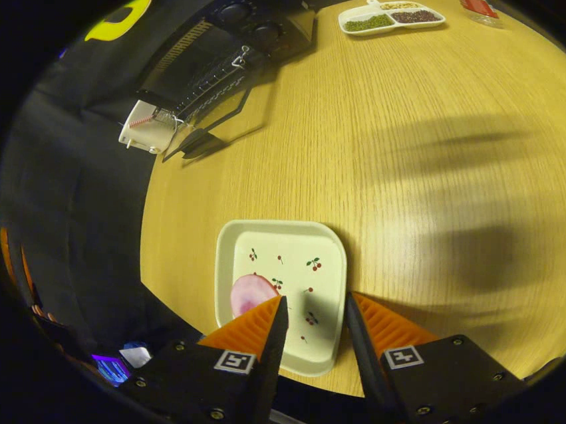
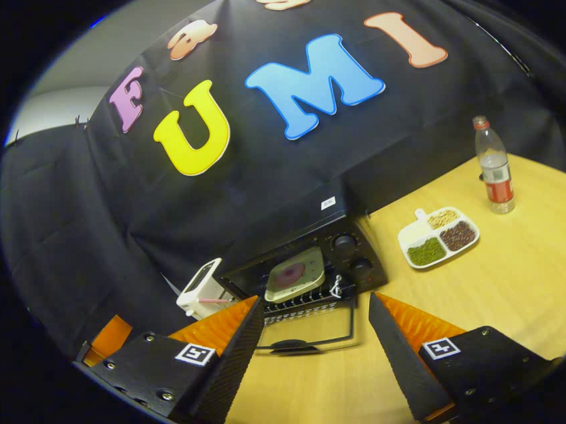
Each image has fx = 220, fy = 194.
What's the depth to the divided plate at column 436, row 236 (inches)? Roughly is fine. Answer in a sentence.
Measured from the camera, the divided plate at column 436, row 236 is 14 inches away.

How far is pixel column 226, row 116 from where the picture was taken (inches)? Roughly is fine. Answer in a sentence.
Pixel column 226, row 116 has a depth from the camera of 22 inches.

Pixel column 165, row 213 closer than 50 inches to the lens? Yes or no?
yes

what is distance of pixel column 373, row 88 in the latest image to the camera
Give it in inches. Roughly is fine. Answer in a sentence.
Pixel column 373, row 88 in the latest image is at a depth of 17 inches.

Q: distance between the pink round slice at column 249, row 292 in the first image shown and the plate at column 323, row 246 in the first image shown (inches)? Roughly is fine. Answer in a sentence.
The distance separating the pink round slice at column 249, row 292 in the first image shown and the plate at column 323, row 246 in the first image shown is roughly 4 inches.

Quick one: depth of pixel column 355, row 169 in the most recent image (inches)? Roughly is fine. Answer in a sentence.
From the lens, pixel column 355, row 169 in the most recent image is about 21 inches away.

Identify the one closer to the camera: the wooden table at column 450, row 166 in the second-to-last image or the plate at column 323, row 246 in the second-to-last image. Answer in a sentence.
Of the two, the wooden table at column 450, row 166 in the second-to-last image and the plate at column 323, row 246 in the second-to-last image, the one nearest the camera is the wooden table.

